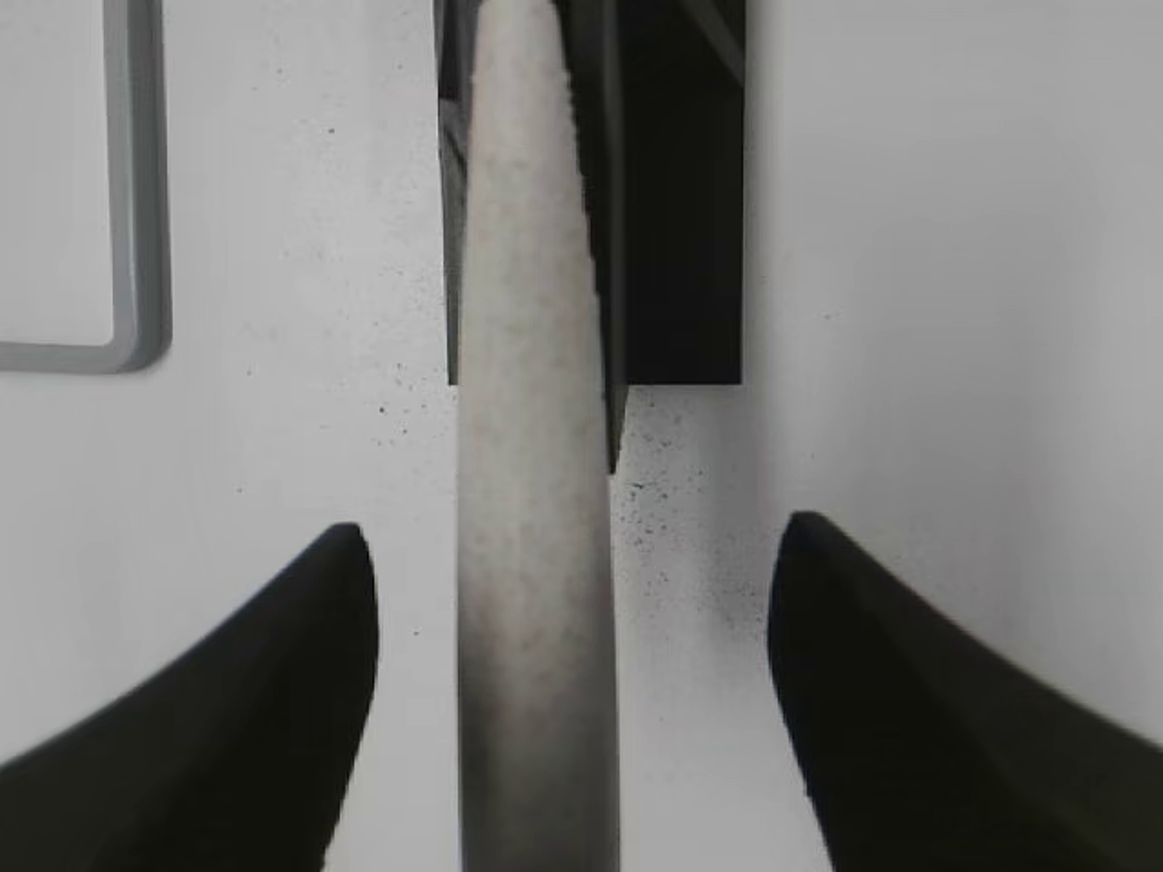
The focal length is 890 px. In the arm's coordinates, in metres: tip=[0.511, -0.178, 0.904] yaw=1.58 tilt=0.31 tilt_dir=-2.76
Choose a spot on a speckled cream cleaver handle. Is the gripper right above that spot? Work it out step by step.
Speckled cream cleaver handle: at (535, 594)
Spot straight below the gripper: (576, 589)
Error right in the picture ≈ -0.003 m
Error up in the picture ≈ 0.007 m
Picture right, in the arm's axes = (cos(yaw), sin(yaw)) = (cos(1.58), sin(1.58)) = (-0.009, 1.000)
Picture up, in the arm's axes = (-sin(yaw), cos(yaw)) = (-1.000, -0.009)
Move = error right * picture right + error up * picture up = -0.003 * (-0.009, 1.000) + 0.007 * (-1.000, -0.009) = (-0.007, -0.003) m
Target = tip + move = (0.511, -0.178) + (-0.007, -0.003) = (0.504, -0.181) m
Length of the move = sqrt((-0.007)^2 + (-0.003)^2) = 0.008 m
Lined up (within 0.02 m)? 0.008 < 0.02, so yes
